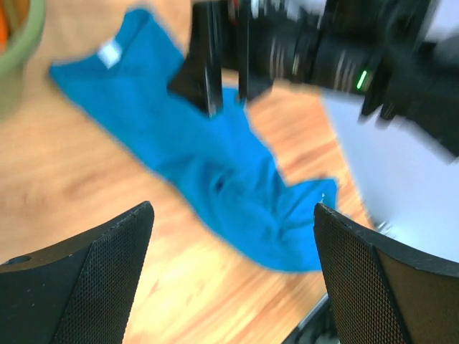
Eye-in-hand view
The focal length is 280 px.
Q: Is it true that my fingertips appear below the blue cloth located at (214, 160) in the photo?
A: Yep.
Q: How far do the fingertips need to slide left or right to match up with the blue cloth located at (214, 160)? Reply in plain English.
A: The sideways correction needed to align the end effector with the blue cloth is 0.03 m left.
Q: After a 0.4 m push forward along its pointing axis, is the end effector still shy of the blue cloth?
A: Nope.
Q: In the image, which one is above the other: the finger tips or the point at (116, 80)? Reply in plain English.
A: The point at (116, 80) appears above the finger tips in the image.
